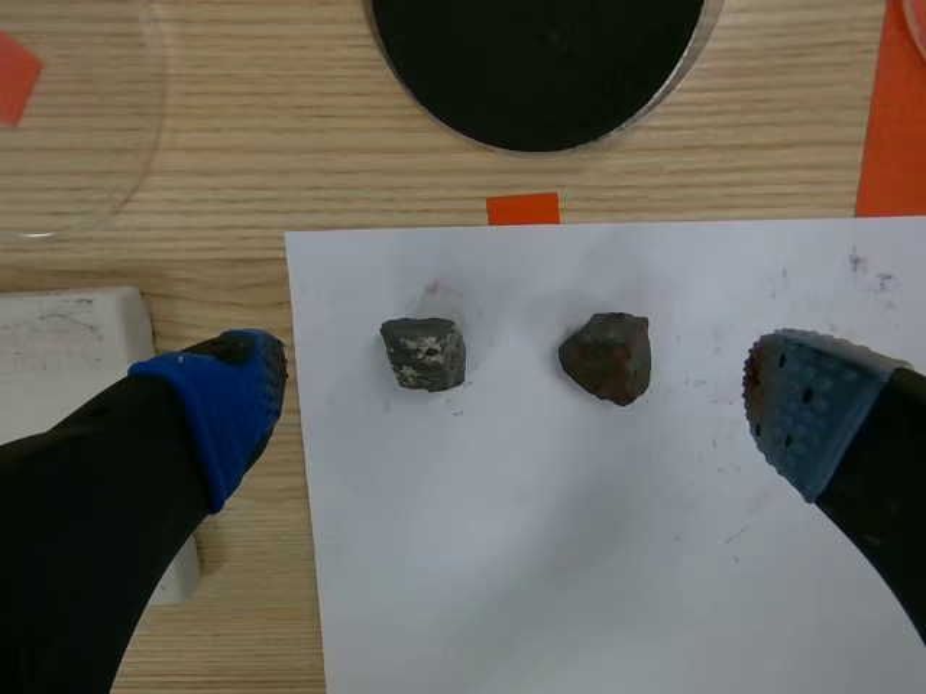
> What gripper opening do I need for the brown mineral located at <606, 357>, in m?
About 0.025 m, judging by the image.
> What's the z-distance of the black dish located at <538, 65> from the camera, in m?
The camera is 0.147 m from the black dish located at <538, 65>.
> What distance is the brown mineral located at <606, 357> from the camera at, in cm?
The depth is 15.0 cm.
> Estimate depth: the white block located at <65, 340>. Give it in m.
I'd say 0.158 m.
